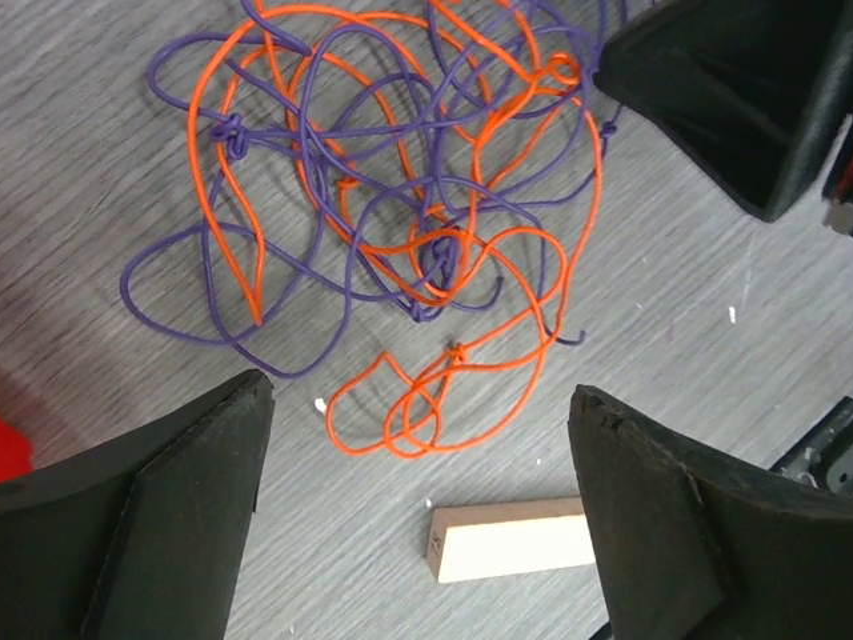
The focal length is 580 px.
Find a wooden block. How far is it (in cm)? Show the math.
Position in the image: (511, 539)
Endpoints: (506, 504), (511, 573)
Size in pixels = √((511 - 506)² + (573 - 504)²) = 69 px
Actual size ≈ 2.8 cm
Depth = focal length · actual size / size in pixels = 580 · 2.8 / 69 = 23.5 cm
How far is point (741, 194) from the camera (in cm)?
15.4
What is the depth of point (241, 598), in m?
0.207
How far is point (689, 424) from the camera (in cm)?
26.7
